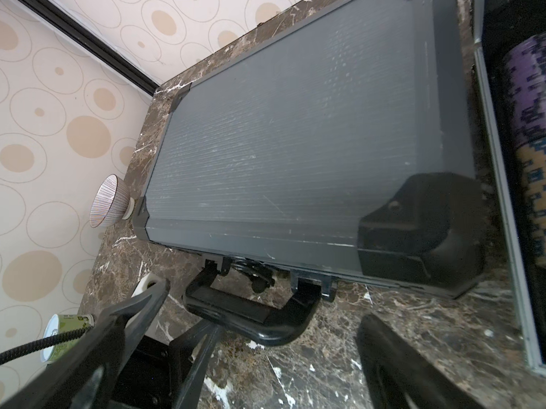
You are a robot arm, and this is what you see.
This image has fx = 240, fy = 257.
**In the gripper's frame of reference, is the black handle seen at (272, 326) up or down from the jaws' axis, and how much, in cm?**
down 6.4 centimetres

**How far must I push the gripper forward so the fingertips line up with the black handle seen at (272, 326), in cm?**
approx. 4.7 centimetres

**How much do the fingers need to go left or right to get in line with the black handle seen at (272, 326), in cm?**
right 2.1 centimetres

